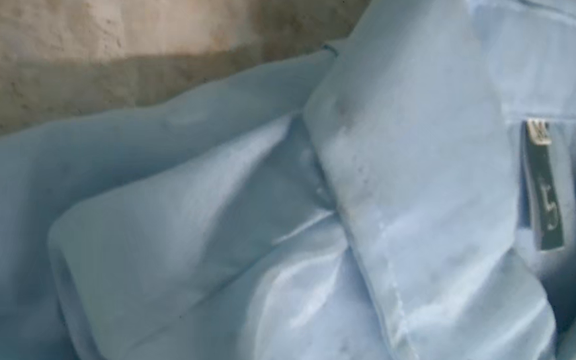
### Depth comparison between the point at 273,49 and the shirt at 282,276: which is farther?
The point at 273,49 is the farther one.

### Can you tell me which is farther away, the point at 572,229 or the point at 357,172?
Looks like the point at 572,229.

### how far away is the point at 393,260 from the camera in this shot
The point at 393,260 sits about 112mm away.

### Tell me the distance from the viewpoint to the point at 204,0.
The depth is 117mm.

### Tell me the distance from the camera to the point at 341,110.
Somewhere near 104mm.

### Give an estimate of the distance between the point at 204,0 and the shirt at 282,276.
~68mm

